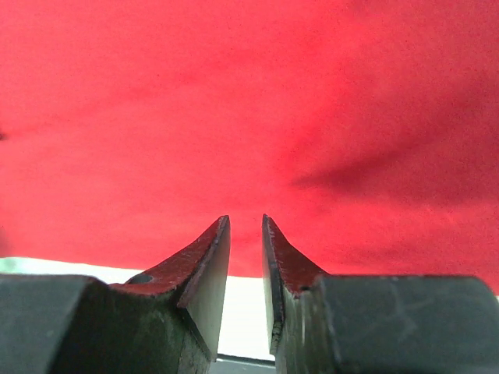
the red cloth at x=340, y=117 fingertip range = 0.070m
